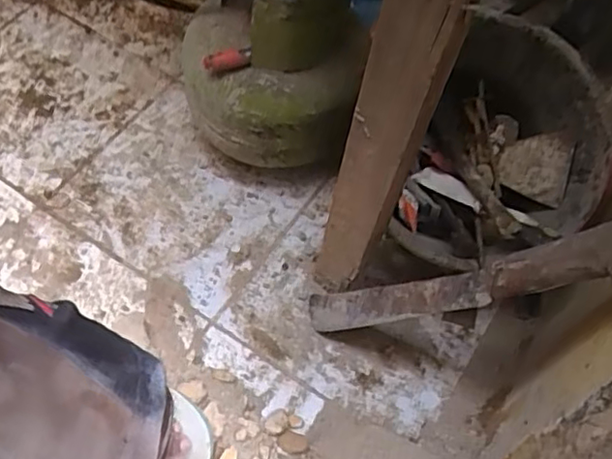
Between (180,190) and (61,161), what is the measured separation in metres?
0.18

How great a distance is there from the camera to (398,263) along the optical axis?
85.2cm

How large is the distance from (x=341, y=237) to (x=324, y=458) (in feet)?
0.82

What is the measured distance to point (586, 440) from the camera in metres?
0.46

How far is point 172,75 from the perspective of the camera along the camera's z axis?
3.232ft

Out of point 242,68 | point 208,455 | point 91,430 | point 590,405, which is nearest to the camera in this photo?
point 91,430

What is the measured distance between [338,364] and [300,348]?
5.2 centimetres

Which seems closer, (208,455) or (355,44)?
(208,455)

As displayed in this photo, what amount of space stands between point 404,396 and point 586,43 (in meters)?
0.66

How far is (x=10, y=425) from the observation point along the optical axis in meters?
0.25

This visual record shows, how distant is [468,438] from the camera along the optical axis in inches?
28.78

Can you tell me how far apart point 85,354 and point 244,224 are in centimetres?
57.4

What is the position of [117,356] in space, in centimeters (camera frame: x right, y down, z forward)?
(-9.4, 6.3, 30.0)

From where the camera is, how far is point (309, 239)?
853 millimetres

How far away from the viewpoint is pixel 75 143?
0.90m

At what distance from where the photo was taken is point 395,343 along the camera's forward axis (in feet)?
2.62

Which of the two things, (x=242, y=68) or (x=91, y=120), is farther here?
(x=91, y=120)

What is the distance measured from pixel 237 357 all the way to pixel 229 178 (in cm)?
27.0

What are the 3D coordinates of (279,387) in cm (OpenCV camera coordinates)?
(-3.3, 19.5, 74.9)

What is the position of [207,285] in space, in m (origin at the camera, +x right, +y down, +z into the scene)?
(-0.131, 0.074, 0.810)

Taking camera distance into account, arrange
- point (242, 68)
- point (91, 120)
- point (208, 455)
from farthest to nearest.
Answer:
point (91, 120), point (242, 68), point (208, 455)

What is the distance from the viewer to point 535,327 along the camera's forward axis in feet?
2.67
